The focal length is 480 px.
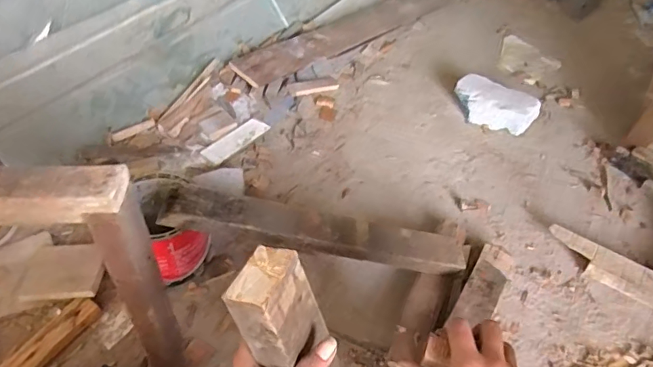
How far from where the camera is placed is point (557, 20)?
1624 millimetres

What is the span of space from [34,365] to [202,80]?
0.774 m

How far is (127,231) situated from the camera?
574 millimetres

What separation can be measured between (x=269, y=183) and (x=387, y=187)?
26.4 cm

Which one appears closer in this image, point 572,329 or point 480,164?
point 572,329

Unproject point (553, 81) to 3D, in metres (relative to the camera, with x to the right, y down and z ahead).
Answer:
(0.654, -0.294, 1.396)

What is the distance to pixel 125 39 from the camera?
1179 mm

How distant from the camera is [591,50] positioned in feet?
5.043

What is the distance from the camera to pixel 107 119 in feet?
3.665

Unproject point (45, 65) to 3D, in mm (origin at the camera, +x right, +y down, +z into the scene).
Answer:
(-606, -254, 1043)

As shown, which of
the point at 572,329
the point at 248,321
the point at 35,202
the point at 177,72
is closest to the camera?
the point at 248,321

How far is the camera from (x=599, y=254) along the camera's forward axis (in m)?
0.951

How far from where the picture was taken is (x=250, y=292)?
38.9 cm

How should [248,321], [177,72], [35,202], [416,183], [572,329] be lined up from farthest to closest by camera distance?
[177,72] > [416,183] > [572,329] > [35,202] > [248,321]

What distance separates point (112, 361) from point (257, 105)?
69.0cm

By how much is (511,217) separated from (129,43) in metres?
0.986

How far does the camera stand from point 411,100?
1.315m

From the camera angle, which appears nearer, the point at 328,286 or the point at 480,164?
the point at 328,286

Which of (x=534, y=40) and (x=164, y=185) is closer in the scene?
(x=164, y=185)

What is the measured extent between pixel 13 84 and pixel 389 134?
0.834 metres

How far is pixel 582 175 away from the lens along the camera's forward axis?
3.770ft

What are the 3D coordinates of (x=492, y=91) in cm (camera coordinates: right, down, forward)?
(42.0, -23.3, 122.1)

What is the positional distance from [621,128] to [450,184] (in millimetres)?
544
